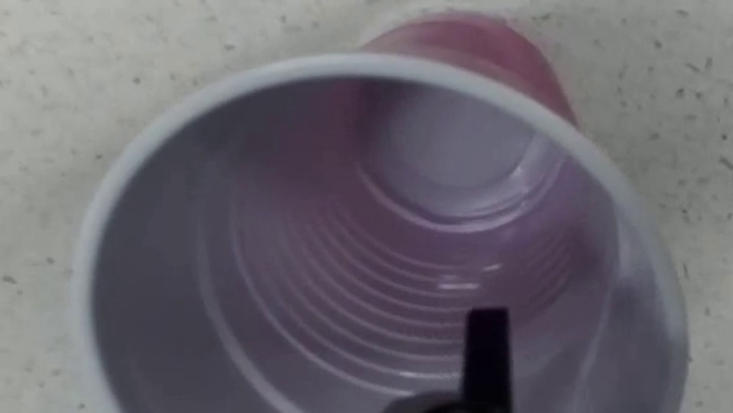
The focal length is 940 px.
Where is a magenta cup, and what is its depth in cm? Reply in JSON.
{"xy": [369, 191], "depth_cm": 25.0}
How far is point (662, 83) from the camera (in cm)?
24.1
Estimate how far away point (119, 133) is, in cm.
25.5
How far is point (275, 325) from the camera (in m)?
0.19
